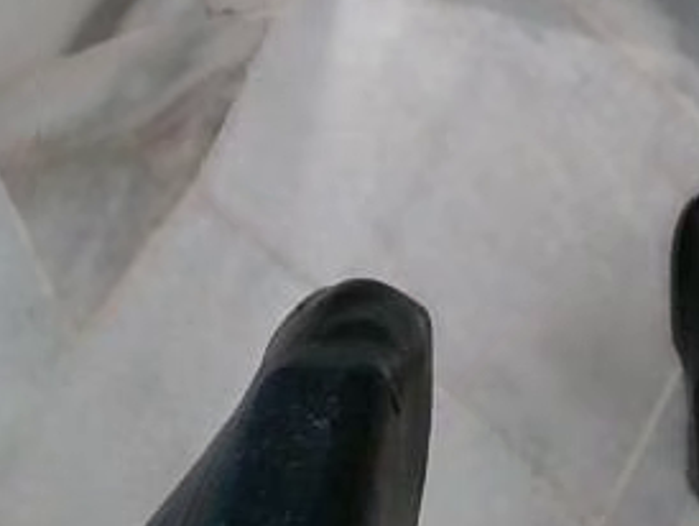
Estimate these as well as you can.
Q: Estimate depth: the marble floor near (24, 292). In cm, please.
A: 70.5 cm
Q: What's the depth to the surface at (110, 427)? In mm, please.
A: 694 mm
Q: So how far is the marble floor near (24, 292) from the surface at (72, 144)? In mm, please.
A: 99 mm
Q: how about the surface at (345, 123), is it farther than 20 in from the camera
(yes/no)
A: Yes
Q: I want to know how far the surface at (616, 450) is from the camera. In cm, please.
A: 61.2 cm
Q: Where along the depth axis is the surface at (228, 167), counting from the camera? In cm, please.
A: 66.8 cm
